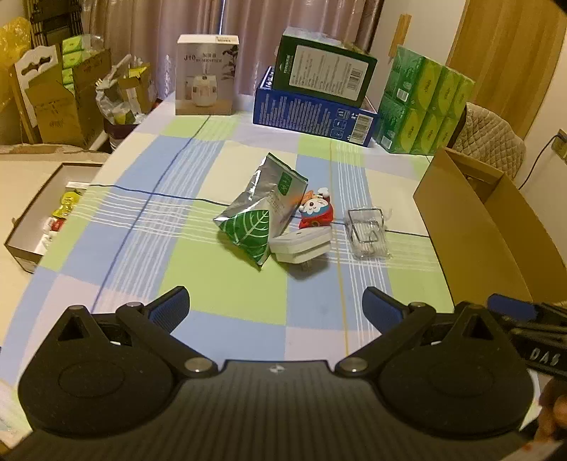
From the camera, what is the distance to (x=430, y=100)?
1.694 ft

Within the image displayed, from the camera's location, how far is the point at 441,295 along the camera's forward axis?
1.115 ft

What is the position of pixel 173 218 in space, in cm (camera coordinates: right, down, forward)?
(-14.7, -1.0, 35.7)

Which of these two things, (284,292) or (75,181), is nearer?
(284,292)

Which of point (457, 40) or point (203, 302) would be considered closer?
point (203, 302)

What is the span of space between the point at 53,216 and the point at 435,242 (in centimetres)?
97.9

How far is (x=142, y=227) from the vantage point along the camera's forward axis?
1.105ft

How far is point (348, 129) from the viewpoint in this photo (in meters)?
0.570

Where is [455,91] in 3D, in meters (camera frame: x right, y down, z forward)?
(0.463, -0.348, 0.509)

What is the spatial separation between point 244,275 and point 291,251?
2.66 inches

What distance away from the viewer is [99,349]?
0.056 metres

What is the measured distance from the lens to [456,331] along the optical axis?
0.066m

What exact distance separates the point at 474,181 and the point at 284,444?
597 millimetres

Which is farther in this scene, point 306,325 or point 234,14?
point 234,14

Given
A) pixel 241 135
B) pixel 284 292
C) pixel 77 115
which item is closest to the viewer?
pixel 284 292

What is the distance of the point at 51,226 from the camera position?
1.865 feet

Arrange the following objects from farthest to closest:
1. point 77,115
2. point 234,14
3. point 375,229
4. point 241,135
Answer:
point 234,14 > point 77,115 > point 241,135 > point 375,229

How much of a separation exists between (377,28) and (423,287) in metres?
1.422

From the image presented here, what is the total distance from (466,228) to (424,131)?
1.250 feet

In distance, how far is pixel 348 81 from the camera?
0.490 m

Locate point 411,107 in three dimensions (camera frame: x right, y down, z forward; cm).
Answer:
(31.7, -27.6, 52.3)

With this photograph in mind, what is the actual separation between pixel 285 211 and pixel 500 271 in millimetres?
311

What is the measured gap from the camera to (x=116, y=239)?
31.4cm
